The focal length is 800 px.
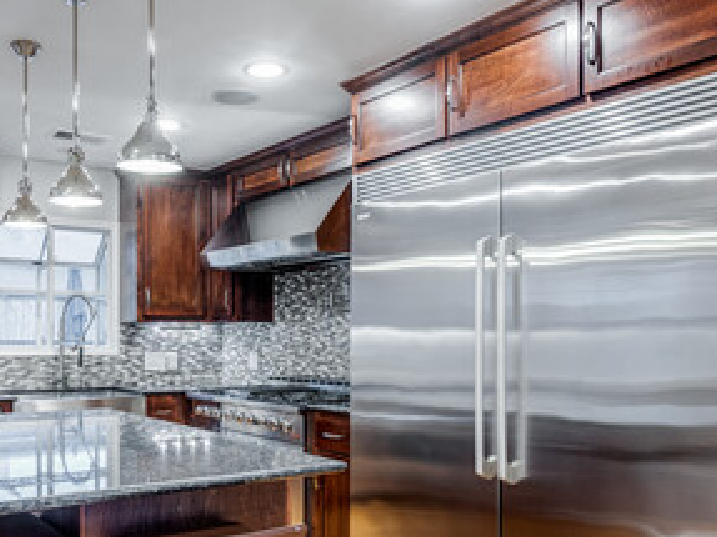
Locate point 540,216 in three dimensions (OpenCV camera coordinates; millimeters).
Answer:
(589, -165, 2805)

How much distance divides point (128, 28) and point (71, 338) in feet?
9.08

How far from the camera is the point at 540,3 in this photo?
2893 mm

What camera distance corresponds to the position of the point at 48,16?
2863mm

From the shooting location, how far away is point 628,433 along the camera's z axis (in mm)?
2502

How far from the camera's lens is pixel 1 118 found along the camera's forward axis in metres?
4.16

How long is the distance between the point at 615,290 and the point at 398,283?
0.99 metres

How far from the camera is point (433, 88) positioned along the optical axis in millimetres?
3299

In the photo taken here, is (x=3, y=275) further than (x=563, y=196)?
Yes

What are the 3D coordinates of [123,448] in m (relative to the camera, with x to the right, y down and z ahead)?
(-0.72, 0.55, 2.35)

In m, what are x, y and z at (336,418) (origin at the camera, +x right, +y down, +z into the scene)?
(-0.12, 0.72, 3.80)

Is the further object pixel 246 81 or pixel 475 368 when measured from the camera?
pixel 246 81

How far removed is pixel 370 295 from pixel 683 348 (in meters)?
1.39

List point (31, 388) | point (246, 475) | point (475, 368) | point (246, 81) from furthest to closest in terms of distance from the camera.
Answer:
point (31, 388) > point (246, 81) > point (475, 368) > point (246, 475)

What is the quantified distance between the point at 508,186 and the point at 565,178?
229 mm

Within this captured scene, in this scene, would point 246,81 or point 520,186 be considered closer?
point 520,186

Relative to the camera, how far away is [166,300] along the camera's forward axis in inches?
205

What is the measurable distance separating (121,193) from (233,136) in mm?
1196

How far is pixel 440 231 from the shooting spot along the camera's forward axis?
3.17m

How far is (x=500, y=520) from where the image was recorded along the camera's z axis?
284 centimetres

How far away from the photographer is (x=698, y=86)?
8.10ft

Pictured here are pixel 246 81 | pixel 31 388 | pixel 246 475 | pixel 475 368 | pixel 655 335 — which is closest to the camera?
pixel 246 475

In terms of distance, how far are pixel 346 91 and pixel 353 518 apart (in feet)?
6.35
